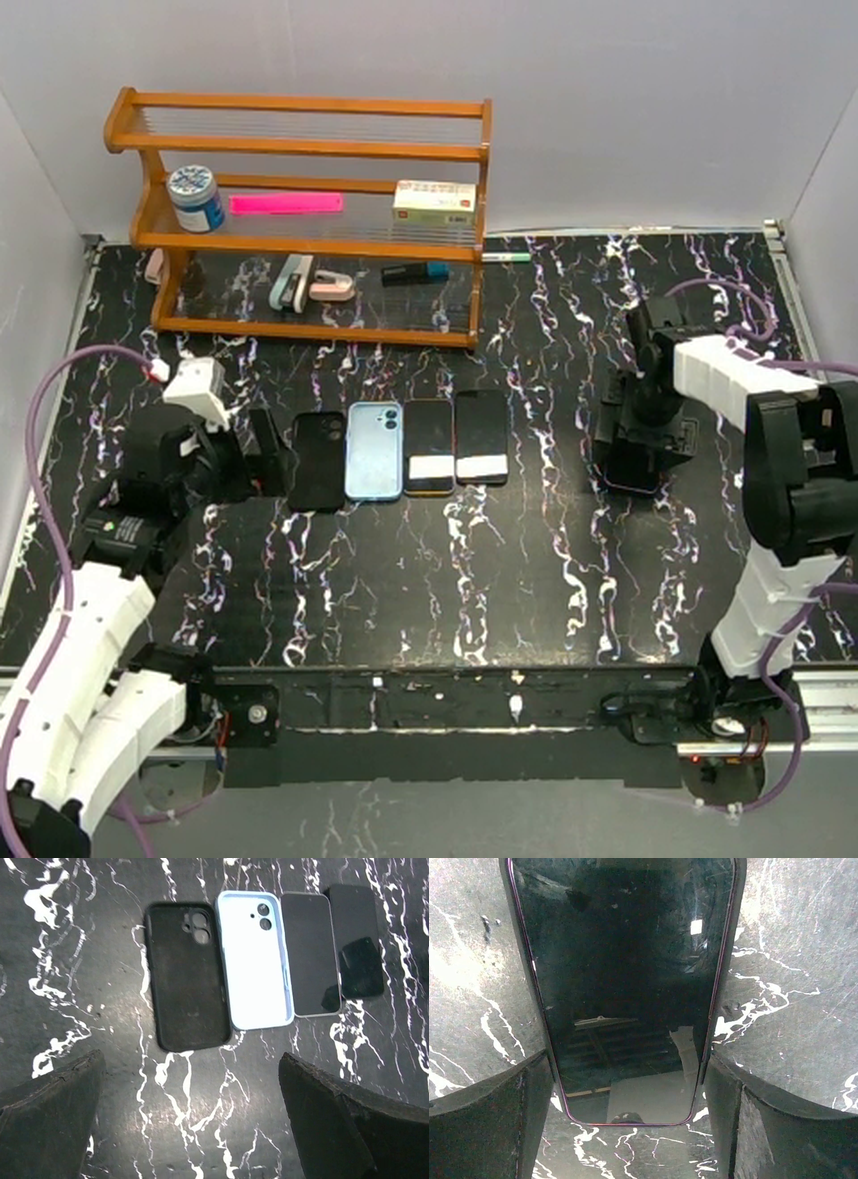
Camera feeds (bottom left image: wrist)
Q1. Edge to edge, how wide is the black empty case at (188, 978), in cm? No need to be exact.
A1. 8

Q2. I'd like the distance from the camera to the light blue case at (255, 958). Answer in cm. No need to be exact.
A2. 32

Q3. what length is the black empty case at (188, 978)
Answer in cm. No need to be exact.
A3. 15

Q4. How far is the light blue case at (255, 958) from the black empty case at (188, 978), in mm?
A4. 81

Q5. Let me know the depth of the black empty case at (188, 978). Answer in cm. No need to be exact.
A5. 30

